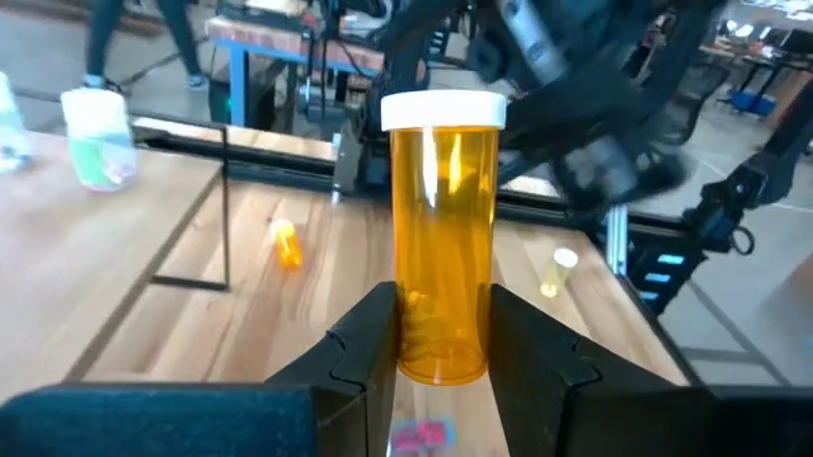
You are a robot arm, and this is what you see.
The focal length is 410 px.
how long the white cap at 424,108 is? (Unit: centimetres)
2.8 cm.
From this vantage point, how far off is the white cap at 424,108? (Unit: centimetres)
8.7 cm.
